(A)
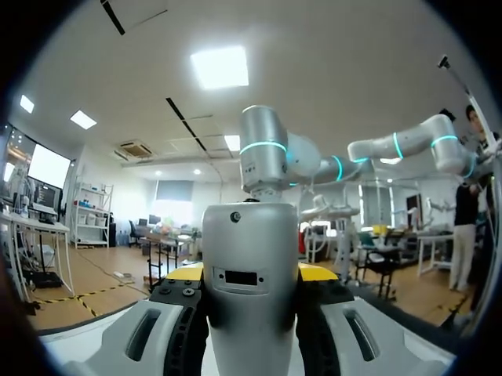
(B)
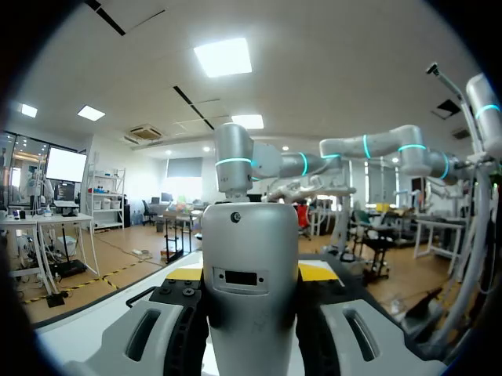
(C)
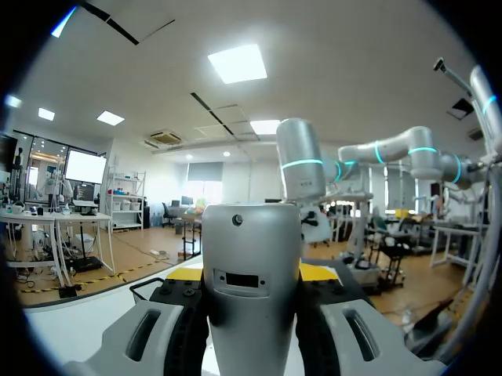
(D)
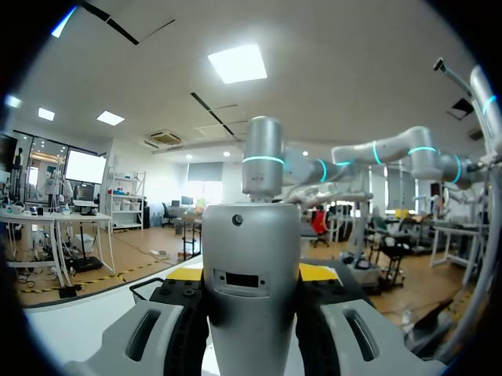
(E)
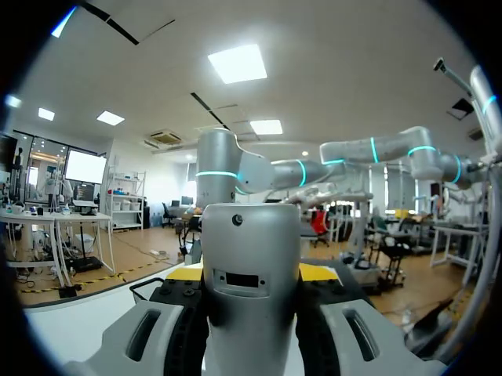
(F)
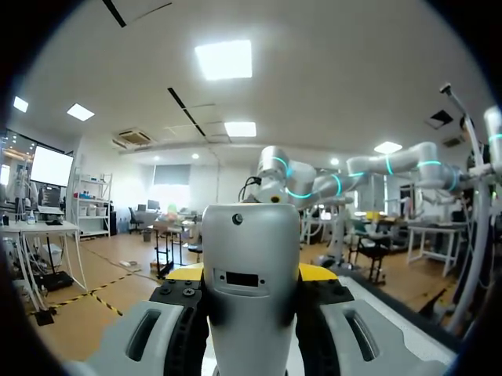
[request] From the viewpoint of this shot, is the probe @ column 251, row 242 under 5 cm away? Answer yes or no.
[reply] No.
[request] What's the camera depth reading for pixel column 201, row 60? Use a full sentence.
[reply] The z-distance from the camera to pixel column 201, row 60 is 129 cm.
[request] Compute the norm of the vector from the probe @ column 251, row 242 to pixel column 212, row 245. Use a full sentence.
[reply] Between the probe @ column 251, row 242 and pixel column 212, row 245, the distance is 2 cm.
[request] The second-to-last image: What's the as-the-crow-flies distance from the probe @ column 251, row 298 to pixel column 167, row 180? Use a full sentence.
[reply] Measured in 3D, the distance from the probe @ column 251, row 298 to pixel column 167, row 180 is 634 cm.
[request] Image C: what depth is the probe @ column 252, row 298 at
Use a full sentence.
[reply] The distance between the lens and the probe @ column 252, row 298 is 7 cm.
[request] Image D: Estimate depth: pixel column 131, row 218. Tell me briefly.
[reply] Pixel column 131, row 218 is at a depth of 401 cm.
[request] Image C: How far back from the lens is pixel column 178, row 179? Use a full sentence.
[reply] The image puts pixel column 178, row 179 at a depth of 594 cm.
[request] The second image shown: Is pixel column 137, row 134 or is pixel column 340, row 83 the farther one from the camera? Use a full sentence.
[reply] Of the two, pixel column 137, row 134 and pixel column 340, row 83, the farther is pixel column 137, row 134.
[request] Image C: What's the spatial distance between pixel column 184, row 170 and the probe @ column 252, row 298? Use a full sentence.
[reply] Pixel column 184, row 170 and the probe @ column 252, row 298 sit about 670 cm from each other.
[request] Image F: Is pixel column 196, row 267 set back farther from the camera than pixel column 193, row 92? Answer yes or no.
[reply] No.
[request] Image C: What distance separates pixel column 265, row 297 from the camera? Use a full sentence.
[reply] The distance between the lens and pixel column 265, row 297 is 7 cm.
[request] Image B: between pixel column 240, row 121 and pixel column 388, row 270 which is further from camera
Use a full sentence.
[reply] Comparing how far pixel column 240, row 121 and pixel column 388, row 270 are from the camera, the farther is pixel column 240, row 121.
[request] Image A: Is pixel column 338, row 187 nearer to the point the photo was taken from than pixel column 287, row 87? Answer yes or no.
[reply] No.
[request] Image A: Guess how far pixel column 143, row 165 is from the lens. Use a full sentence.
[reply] Looking through the camera, pixel column 143, row 165 is about 394 cm away.
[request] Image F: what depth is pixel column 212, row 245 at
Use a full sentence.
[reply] Looking through the camera, pixel column 212, row 245 is about 8 cm away.
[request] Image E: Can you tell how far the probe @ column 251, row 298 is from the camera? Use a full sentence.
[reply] The z-distance from the camera to the probe @ column 251, row 298 is 7 cm.
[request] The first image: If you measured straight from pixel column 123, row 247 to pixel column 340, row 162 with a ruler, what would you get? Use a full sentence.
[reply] Going straight from pixel column 123, row 247 to pixel column 340, row 162 covers 551 cm.
